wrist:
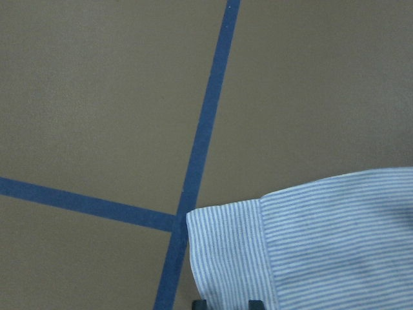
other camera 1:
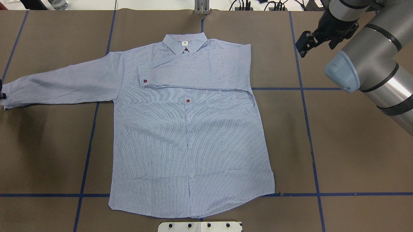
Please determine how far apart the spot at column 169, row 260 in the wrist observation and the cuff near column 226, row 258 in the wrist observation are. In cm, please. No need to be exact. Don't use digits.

Three centimetres

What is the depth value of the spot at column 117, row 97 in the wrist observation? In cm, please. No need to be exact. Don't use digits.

Twenty centimetres

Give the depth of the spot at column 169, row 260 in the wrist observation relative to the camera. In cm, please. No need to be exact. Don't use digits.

Seventeen centimetres

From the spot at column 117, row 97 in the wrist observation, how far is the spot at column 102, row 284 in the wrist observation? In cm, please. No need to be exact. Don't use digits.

Eleven centimetres

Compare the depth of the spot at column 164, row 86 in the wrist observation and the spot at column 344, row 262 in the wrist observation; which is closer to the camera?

The spot at column 344, row 262 in the wrist observation

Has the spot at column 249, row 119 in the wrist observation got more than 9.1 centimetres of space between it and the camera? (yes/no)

Yes

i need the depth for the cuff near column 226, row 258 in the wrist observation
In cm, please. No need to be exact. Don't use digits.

Sixteen centimetres

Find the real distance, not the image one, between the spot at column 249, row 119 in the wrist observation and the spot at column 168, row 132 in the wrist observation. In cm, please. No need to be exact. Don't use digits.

Five centimetres

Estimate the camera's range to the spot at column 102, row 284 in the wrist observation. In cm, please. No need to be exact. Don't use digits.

Sixteen centimetres

